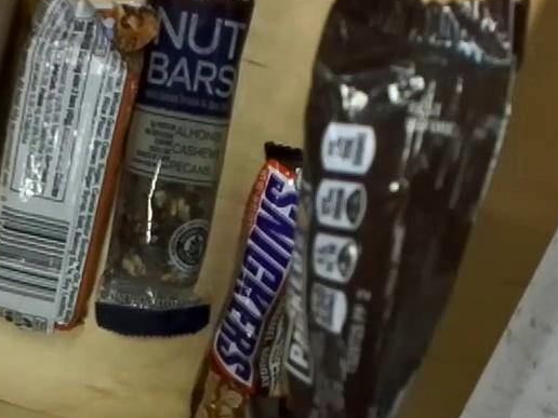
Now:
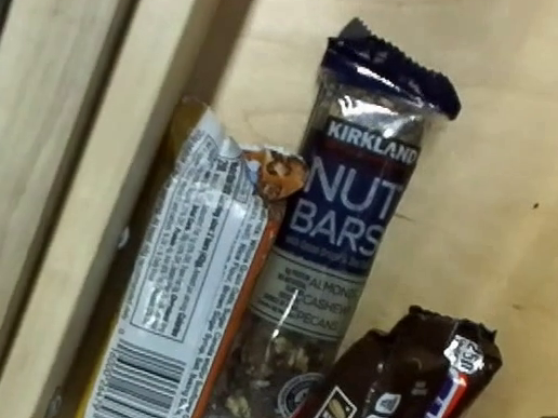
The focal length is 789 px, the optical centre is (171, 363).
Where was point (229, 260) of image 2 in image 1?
[96, 115]
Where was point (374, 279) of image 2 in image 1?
[237, 127]
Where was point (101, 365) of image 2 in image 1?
out of view
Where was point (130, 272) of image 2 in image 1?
[3, 139]
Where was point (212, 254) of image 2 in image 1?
[79, 110]
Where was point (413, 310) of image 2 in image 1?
[269, 145]
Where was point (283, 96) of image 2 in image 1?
out of view
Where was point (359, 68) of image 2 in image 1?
out of view
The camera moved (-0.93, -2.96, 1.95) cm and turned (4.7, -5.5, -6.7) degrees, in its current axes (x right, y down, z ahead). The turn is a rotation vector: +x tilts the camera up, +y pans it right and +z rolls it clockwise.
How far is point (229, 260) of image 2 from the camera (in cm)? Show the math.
Same point in image 1: (96, 115)
Lens distortion: small
Without the rotation = (96, 115) rotated by (-4.7, 5.5, 6.7) degrees = (198, 183)
Shift in y = 183 - 260 = -77 px
Pixels from centre = 183 - 363 = -180 px
Depth = (focal length * move down - pixels from centre * move ahead) / shift = (789 * (-2.96) - (-180) * 1.95) / (-77) = (-2335.44 - (-351)) / (-77) = -1984.44 / (-77) = 25.8 cm
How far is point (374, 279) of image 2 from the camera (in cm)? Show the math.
Same point in image 1: (237, 127)
Lens distortion: small
Without the rotation = (237, 127) rotated by (-4.7, 5.5, 6.7) degrees = (335, 207)
Shift in y = 207 - 279 = -72 px
Pixels from centre = 207 - 363 = -156 px
Depth = (focal length * move down - pixels from centre * move ahead) / shift = (789 * (-2.96) - (-156) * 1.95) / (-72) = (-2335.44 - (-304.2)) / (-72) = -2031.24 / (-72) = 28.2 cm
